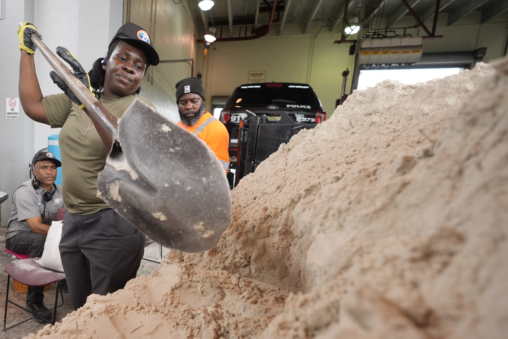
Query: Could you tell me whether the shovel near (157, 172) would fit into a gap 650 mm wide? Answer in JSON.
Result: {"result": true}
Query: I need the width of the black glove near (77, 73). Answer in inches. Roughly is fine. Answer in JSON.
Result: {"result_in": 5}
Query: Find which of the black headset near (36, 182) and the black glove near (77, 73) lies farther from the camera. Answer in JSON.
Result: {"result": "black headset"}
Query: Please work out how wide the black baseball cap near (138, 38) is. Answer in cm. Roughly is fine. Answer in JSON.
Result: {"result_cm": 18}
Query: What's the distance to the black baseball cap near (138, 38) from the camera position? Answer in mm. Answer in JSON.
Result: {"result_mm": 1069}
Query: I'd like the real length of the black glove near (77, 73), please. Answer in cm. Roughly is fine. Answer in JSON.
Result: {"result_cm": 25}
